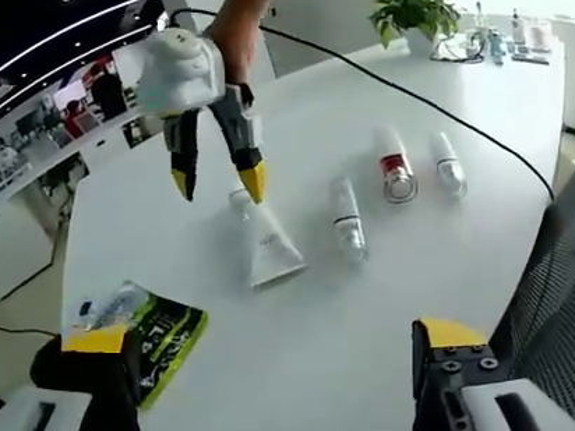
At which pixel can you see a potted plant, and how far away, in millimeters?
[413,11], 841 millimeters

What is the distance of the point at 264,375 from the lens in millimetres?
202

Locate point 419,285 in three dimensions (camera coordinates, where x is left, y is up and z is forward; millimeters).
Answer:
(-112, -61, 230)

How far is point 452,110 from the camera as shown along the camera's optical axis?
0.49 meters

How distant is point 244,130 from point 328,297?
18.4 centimetres

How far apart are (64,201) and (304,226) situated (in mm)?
3704

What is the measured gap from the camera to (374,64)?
1016 millimetres

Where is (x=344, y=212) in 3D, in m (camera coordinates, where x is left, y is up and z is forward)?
(-0.057, 0.002, 0.295)

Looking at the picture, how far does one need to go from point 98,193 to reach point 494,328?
2.775 ft

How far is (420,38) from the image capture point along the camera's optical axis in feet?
3.00

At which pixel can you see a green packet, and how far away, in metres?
[163,339], 0.245 metres

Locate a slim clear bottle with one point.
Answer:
(346, 223)

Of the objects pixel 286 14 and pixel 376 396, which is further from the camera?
pixel 286 14

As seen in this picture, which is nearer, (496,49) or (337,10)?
(496,49)

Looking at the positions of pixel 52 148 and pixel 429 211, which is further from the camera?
pixel 52 148

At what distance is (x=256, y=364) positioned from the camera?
212 mm

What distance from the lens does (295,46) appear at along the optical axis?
3296 millimetres

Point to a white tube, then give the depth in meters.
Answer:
(270, 243), 0.331 meters

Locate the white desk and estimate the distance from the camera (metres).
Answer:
(371, 300), 0.234 metres

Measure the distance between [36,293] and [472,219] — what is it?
9.050ft

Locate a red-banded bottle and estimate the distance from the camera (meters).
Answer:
(394, 169), 0.331 meters

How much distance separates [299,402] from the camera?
0.582 feet

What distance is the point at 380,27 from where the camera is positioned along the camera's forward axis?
1020mm
